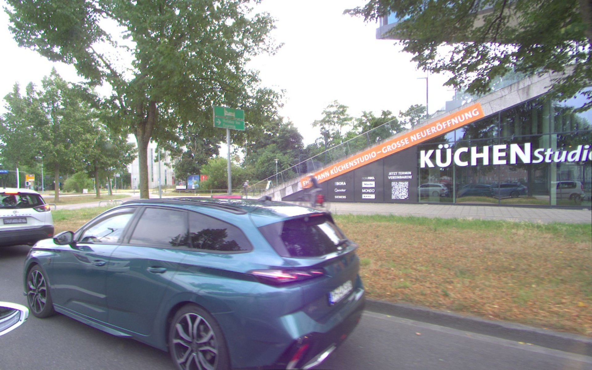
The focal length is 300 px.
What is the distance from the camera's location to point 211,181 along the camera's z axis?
52623 millimetres

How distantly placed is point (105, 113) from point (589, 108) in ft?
41.6

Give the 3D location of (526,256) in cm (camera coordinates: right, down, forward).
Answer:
(441, 122, 581)

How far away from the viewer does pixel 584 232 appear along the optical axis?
803cm

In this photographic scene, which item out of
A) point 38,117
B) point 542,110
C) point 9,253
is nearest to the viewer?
point 9,253

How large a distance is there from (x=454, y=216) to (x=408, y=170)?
582cm

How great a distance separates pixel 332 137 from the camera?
53.8 m

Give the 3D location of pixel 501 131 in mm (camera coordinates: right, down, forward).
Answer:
(16618, -4602, 24514)

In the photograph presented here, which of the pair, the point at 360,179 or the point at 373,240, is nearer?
the point at 373,240

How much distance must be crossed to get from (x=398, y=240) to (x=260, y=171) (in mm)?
45641

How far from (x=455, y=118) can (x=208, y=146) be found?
52.3 metres

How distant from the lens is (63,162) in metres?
27.4

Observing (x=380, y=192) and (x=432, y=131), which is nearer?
(x=432, y=131)

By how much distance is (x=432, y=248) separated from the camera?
260 inches

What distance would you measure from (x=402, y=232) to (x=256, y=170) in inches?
1824

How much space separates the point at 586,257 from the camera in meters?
5.61

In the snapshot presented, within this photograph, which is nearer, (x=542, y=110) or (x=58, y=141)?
(x=542, y=110)

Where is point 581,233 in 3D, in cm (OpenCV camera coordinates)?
(743, 108, 790)

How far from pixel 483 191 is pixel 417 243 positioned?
37.0ft

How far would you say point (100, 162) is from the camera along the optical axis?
35.4 metres

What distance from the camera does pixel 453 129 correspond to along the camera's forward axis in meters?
16.5

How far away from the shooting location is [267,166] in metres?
51.9

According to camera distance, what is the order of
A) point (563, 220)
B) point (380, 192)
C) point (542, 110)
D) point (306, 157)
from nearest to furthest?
point (563, 220) → point (380, 192) → point (542, 110) → point (306, 157)
